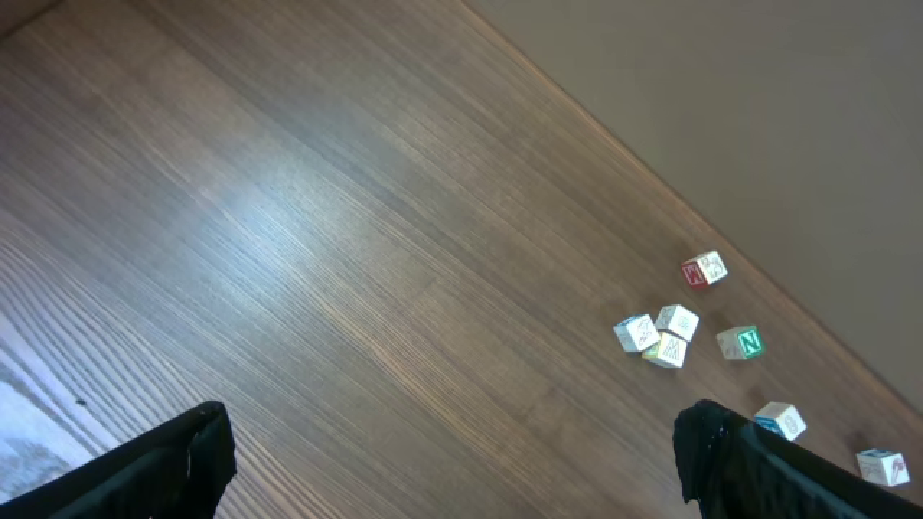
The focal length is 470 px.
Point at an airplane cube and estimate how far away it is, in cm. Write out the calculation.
Pixel: (678, 319)
Endpoints: (659, 312), (693, 328)
Size in the image = √((693 - 659)² + (328 - 312)²) = 38 px
True size ≈ 3.9 cm
Depth = focal length × true size / size in the image = 470 × 3.9 / 38 = 48.2 cm
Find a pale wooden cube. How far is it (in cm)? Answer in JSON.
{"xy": [776, 417], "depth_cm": 50.5}
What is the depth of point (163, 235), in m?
0.443
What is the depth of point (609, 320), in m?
0.517
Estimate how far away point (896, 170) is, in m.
0.414
